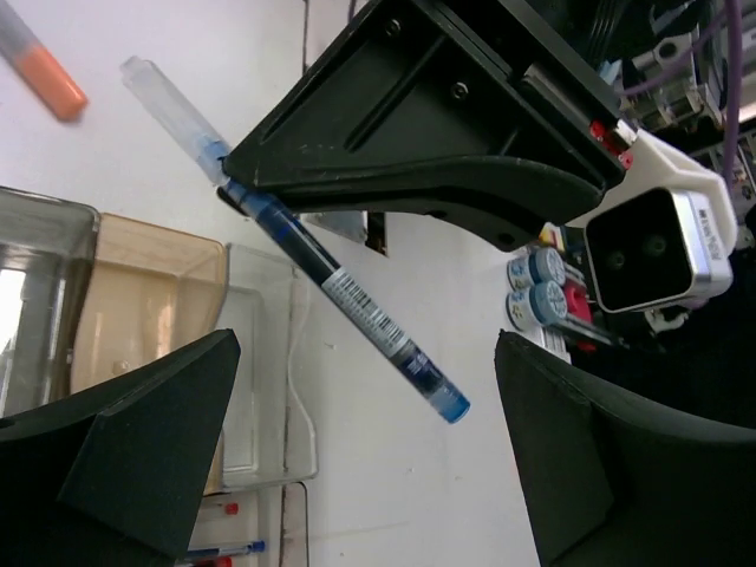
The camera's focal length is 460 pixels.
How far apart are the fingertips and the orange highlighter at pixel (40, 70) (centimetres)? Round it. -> 33
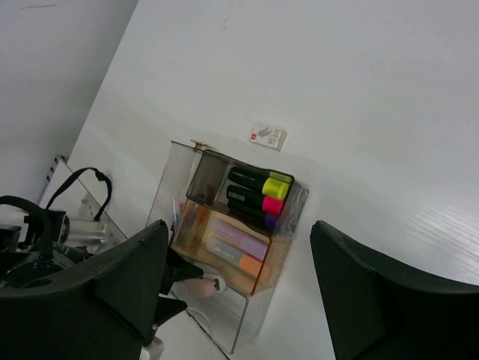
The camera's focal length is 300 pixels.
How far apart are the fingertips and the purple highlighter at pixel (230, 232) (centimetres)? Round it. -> 31
